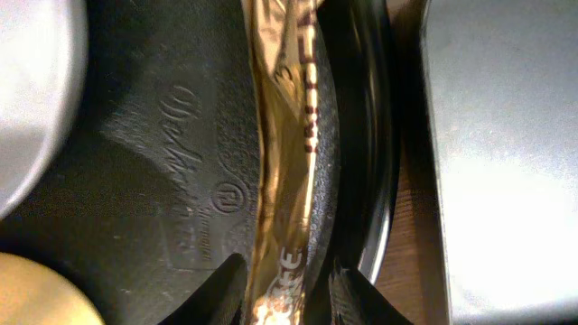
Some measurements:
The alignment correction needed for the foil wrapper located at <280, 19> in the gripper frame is 0.2 centimeters to the left and 7.3 centimeters up.
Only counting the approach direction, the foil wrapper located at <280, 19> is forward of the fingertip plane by 1.7 centimeters.
